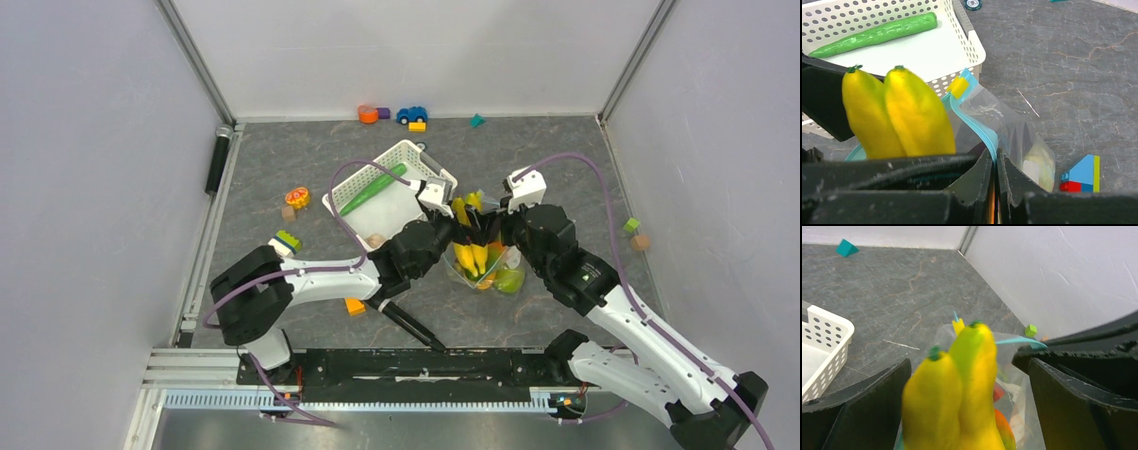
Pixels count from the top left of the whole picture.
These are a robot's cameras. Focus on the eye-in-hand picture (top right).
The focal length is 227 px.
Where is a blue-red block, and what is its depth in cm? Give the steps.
Location: (1082, 175)
Endpoints: (1063, 173), (1099, 173)
Size in pixels = 1099 - 1063 = 36 px
True size ≈ 5.6 cm
Depth = focal length · true size / size in pixels = 227 · 5.6 / 36 = 35.3 cm
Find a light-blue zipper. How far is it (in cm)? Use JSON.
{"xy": [978, 125], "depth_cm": 13.9}
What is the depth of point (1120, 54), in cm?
47.8
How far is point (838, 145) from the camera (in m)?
0.368
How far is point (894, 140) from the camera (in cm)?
12.5
